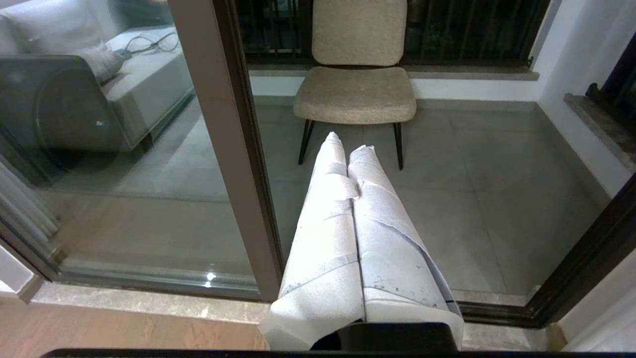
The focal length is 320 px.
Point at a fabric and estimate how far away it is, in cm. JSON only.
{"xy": [343, 96], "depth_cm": 174.5}
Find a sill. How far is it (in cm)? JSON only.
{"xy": [431, 72], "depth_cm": 217.3}
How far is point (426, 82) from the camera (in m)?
2.25
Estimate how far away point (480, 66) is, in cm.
215.6
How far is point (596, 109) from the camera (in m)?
1.62
